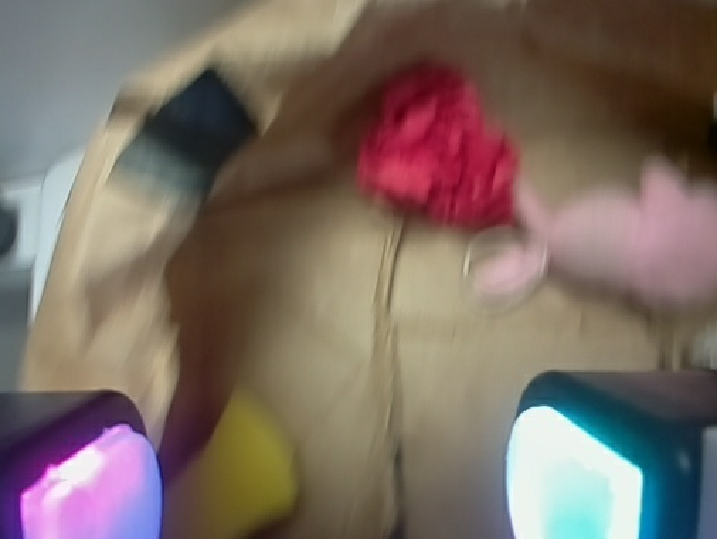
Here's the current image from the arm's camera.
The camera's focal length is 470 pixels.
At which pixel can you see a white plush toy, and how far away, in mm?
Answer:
I don't see any white plush toy in this image.
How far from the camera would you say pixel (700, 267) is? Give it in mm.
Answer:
Its depth is about 165 millimetres.
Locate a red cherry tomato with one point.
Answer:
I can't answer that: there isn't a red cherry tomato in the photo.
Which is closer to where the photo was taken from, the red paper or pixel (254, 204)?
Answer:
It looks like the red paper is nearer.
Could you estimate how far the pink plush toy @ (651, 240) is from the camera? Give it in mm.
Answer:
Roughly 166 millimetres from the viewpoint.
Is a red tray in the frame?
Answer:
No
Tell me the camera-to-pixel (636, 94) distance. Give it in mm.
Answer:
It's 201 millimetres away.
